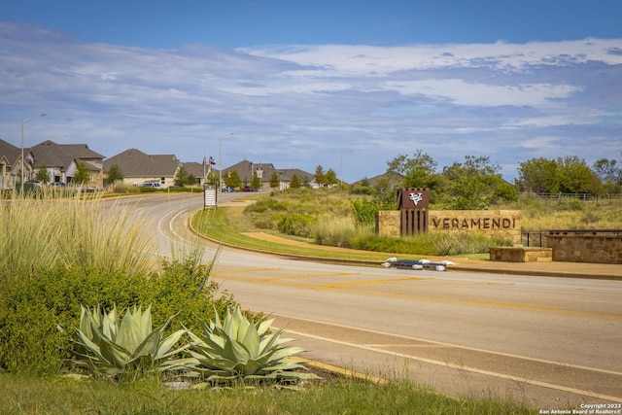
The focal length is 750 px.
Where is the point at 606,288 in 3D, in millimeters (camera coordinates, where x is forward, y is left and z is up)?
(18500, -7281, -1985)

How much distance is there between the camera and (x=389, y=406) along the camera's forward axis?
6320mm

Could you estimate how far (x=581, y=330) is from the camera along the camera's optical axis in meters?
11.9

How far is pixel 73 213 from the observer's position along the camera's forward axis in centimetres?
1141

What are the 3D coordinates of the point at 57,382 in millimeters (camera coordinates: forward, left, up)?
(7547, 2541, -1756)

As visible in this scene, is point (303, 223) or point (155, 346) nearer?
point (155, 346)

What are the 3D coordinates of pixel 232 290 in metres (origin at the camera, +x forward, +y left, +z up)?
(18.23, 1.90, -2.00)

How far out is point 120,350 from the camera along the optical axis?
759 centimetres

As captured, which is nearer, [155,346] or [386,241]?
[155,346]

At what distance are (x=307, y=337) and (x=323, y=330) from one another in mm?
672

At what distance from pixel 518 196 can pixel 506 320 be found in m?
60.9

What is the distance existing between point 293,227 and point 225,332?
125 ft

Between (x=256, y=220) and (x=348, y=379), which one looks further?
(x=256, y=220)

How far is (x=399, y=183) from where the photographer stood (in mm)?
60094

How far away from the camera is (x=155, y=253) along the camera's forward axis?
1181cm

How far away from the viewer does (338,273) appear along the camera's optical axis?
23000 mm

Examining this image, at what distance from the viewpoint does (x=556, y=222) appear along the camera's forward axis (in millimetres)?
47031

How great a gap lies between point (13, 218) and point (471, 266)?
55.5 feet

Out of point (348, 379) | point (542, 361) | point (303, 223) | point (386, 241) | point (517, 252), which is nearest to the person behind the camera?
point (348, 379)

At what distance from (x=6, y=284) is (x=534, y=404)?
21.6 ft

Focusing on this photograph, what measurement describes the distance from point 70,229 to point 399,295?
8179 mm

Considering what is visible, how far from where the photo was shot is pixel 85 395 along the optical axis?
22.0 ft

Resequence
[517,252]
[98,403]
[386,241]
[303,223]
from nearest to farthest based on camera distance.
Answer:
[98,403], [517,252], [386,241], [303,223]
